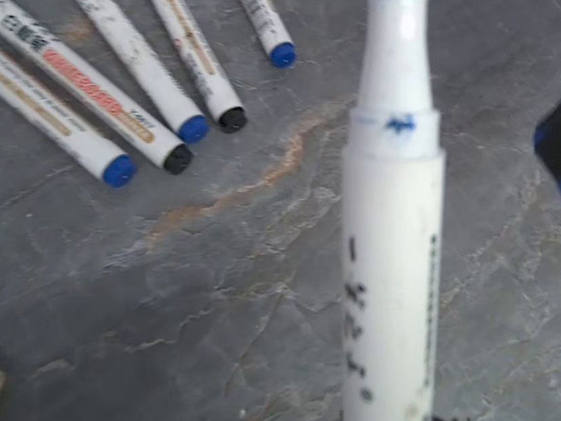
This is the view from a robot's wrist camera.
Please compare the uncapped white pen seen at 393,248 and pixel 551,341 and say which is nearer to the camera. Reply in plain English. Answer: In the comparison between the uncapped white pen seen at 393,248 and pixel 551,341, the closer to the camera is the uncapped white pen seen at 393,248.
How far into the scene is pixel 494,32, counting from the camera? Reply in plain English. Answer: The camera is separated from pixel 494,32 by 27.6 cm.
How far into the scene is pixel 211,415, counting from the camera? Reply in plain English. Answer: Looking through the camera, pixel 211,415 is about 18.8 cm away.
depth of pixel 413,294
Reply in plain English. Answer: The estimated depth of pixel 413,294 from the camera is 5.7 cm.
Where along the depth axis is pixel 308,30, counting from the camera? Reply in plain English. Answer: The depth of pixel 308,30 is 25.6 cm.
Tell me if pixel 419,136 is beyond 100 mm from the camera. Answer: no
